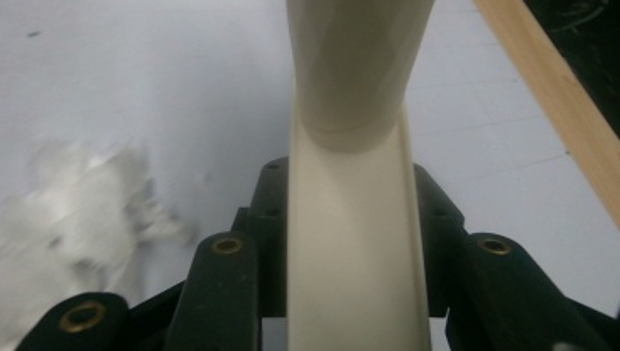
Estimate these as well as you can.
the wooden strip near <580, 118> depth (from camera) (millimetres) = 283
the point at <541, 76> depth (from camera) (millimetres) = 290
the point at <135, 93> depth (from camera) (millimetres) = 156
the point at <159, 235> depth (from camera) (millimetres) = 135
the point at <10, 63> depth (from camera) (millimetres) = 145
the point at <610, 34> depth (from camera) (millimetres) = 1457
